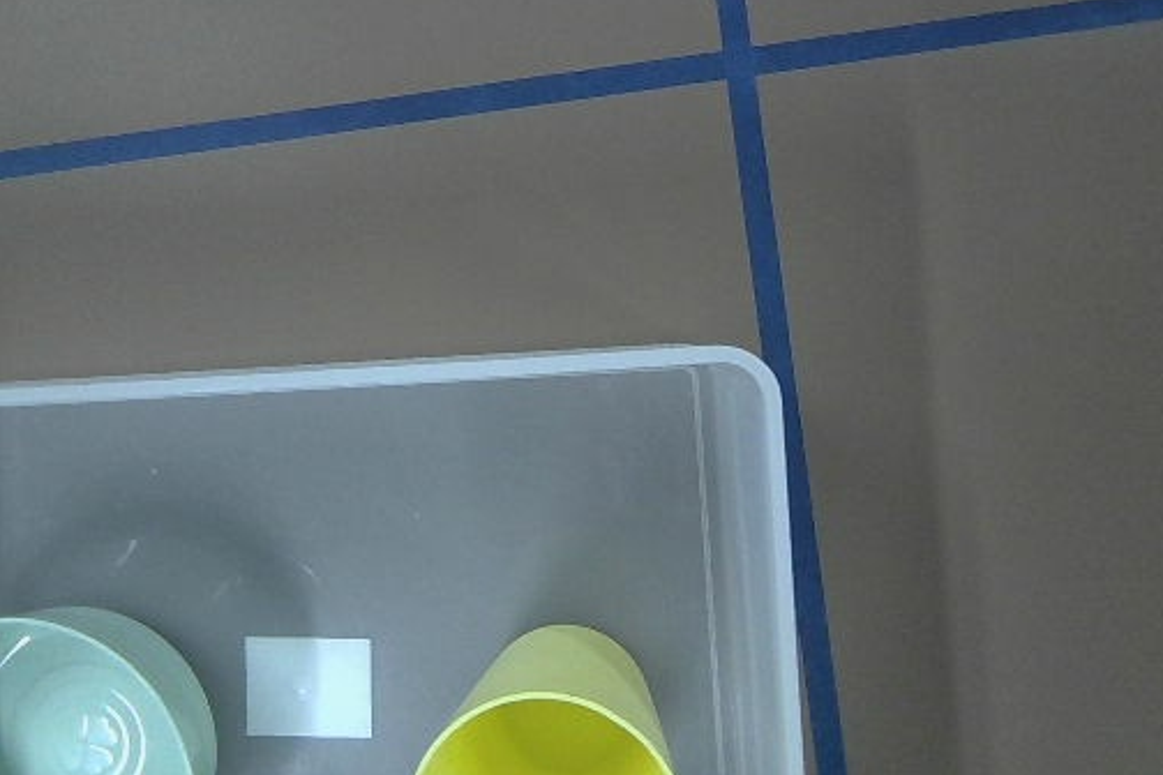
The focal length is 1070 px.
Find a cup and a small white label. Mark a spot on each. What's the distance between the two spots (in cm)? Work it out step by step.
Cup: at (545, 739), depth ≈ 36.3 cm
Small white label: at (312, 686), depth ≈ 37.8 cm
Offset across the image ≈ 8.3 cm
Depth offset = 37.8 - 36.3 = 1.5 cm
Straight-line distance = sqrt(offset across the image^2 + depth offset^2) = sqrt(8.3^2 + 1.5^2) = 8.4 cm
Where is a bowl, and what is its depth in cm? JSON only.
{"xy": [35, 711], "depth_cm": 38.5}
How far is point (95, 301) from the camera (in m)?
0.38
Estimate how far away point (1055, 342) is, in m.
0.36
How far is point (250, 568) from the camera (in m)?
0.38
